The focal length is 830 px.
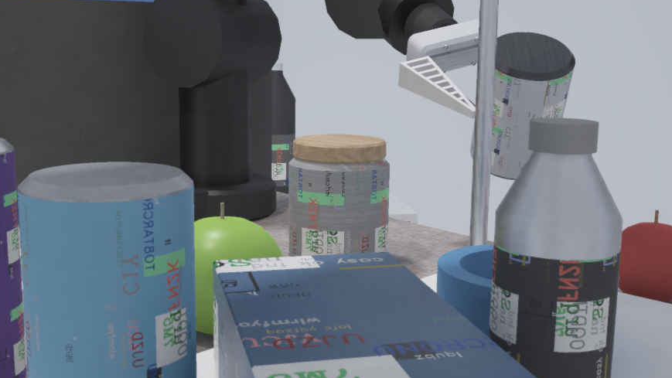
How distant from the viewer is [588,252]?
13.87 inches

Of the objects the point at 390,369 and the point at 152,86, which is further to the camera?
the point at 152,86

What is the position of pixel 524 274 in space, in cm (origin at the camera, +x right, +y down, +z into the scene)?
(8.2, 3.7, 36.1)

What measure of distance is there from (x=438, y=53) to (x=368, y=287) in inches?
17.16

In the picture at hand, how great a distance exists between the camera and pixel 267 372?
0.918ft

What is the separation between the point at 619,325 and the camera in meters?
0.518

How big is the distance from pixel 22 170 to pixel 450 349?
63.1 cm

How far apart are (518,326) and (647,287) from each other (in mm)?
260

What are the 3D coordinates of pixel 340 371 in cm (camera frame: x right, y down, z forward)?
(0.2, 6.2, 28.1)

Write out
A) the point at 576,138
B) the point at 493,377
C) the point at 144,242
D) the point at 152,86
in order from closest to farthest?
the point at 493,377 < the point at 144,242 < the point at 576,138 < the point at 152,86

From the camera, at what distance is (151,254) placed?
11.96 inches

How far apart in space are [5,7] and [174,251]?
1.877ft

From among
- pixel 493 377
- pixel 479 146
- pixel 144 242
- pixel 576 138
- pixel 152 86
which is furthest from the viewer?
pixel 152 86

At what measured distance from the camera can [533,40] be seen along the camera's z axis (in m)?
0.694

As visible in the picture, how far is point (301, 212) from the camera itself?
668 millimetres

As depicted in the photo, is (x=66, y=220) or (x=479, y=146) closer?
(x=66, y=220)

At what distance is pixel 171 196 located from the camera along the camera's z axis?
0.307m

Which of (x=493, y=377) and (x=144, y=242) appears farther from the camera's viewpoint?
(x=144, y=242)

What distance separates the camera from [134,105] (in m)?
0.895

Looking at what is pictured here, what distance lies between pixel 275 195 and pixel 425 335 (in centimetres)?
58.1

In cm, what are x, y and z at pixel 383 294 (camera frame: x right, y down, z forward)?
(2.1, 4.7, 36.5)

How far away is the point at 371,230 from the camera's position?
0.667 m

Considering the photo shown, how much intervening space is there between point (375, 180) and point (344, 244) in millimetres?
57
